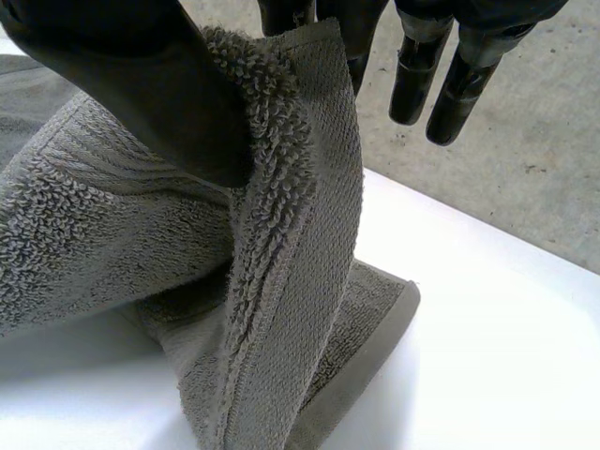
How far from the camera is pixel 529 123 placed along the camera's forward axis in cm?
54.8

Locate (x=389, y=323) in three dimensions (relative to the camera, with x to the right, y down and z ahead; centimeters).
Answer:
(6.9, 7.6, 27.5)

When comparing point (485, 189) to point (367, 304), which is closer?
point (367, 304)

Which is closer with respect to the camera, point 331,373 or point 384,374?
point 331,373

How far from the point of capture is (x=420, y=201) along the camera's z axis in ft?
2.042

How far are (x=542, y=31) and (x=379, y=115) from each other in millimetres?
255

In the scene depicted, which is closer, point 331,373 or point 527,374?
point 331,373

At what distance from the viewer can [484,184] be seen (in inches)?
23.64

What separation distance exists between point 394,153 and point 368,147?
0.158 feet

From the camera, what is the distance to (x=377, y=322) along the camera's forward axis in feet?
0.897

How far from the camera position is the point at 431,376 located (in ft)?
1.086

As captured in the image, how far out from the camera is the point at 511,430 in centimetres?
30.3

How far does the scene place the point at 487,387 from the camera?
0.335 meters

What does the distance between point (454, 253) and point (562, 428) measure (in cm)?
23.7

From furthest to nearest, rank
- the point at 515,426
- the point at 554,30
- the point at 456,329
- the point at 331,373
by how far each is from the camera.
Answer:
the point at 554,30 → the point at 456,329 → the point at 515,426 → the point at 331,373

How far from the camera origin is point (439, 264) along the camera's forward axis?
0.481 m

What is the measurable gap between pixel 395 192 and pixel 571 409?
1.223 feet

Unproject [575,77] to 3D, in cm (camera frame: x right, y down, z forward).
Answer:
(38.7, -20.1, 50.8)

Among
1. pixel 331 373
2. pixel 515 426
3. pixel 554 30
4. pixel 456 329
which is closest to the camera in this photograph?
pixel 331 373

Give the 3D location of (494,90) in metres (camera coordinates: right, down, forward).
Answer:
(0.301, -0.200, 0.557)

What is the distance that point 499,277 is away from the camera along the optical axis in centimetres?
48.7

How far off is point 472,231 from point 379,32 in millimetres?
360

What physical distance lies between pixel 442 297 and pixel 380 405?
0.586 feet
